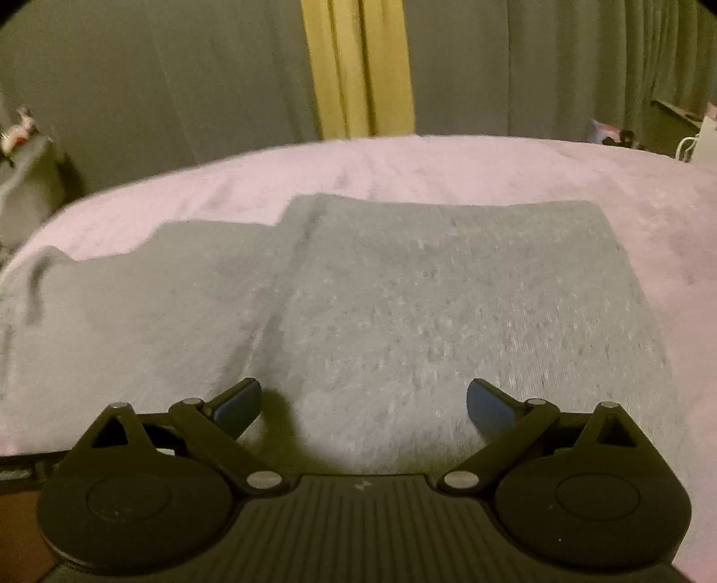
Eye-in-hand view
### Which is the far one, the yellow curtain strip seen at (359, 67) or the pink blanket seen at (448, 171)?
Of the yellow curtain strip seen at (359, 67) and the pink blanket seen at (448, 171), the one with the larger depth is the yellow curtain strip.

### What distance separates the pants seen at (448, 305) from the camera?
As far as I can tell, the pants seen at (448, 305) are 7.2 in from the camera.

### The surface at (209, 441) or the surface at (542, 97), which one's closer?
Weighing the surface at (542, 97) against the surface at (209, 441) for camera distance, the nearer is the surface at (209, 441).

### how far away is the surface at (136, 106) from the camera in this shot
The distance between the lens and the surface at (136, 106) is 35.4 in.

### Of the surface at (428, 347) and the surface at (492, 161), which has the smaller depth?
Of the surface at (428, 347) and the surface at (492, 161), the one in front from the camera's view is the surface at (428, 347).

